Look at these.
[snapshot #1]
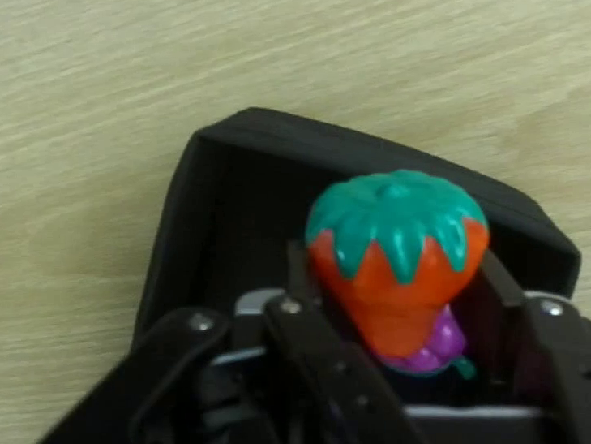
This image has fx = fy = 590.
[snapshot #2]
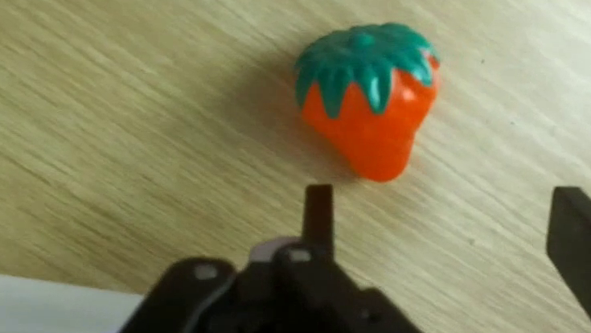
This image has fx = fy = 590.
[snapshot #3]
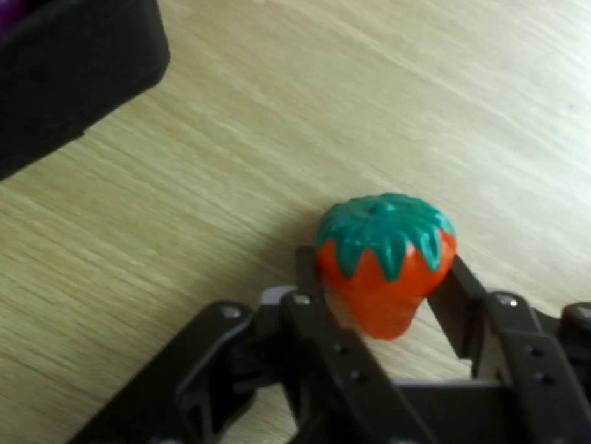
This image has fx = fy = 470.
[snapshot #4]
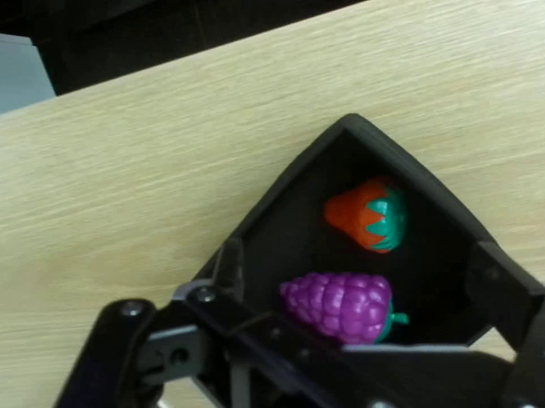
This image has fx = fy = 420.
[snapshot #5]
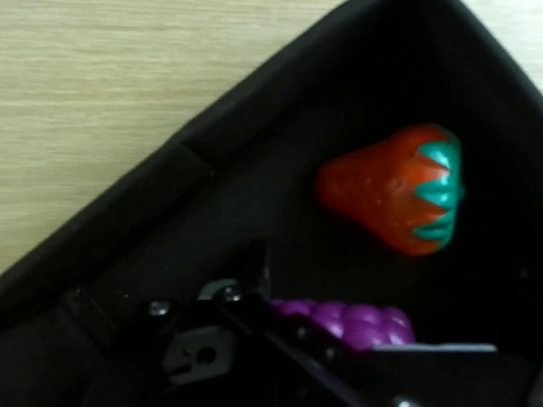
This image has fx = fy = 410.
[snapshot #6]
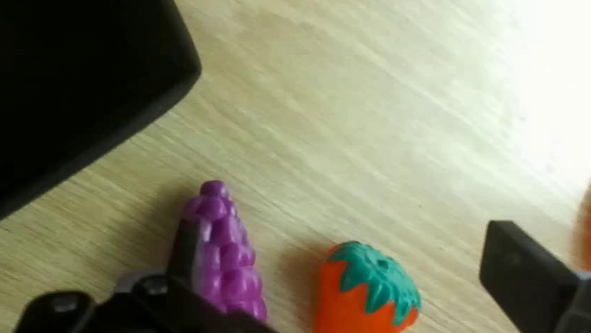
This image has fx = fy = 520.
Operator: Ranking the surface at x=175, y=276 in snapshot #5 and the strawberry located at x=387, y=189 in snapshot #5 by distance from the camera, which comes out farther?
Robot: the surface at x=175, y=276 in snapshot #5
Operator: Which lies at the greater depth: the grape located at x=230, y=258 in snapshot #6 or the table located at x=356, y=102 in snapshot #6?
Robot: the table
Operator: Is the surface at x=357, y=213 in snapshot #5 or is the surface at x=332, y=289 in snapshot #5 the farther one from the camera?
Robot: the surface at x=332, y=289 in snapshot #5
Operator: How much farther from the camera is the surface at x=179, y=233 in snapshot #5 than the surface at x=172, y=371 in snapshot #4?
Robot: 58 mm
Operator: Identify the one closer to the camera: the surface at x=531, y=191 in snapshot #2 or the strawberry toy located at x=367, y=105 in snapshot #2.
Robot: the strawberry toy located at x=367, y=105 in snapshot #2
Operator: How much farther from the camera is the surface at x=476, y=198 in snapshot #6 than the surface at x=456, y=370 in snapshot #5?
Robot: 191 mm
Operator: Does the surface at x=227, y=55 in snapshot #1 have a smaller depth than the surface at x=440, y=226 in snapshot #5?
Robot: no
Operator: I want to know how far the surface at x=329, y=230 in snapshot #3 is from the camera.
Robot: 149 mm
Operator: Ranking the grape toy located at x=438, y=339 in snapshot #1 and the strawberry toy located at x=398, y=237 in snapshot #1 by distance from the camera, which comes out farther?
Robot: the grape toy
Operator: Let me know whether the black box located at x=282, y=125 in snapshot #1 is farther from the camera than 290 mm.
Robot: no
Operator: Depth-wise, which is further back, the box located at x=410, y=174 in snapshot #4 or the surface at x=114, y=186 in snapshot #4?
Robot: the surface at x=114, y=186 in snapshot #4
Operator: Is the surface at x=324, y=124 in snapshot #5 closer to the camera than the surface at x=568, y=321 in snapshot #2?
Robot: yes
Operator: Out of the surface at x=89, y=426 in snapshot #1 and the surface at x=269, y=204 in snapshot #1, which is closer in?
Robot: the surface at x=89, y=426 in snapshot #1
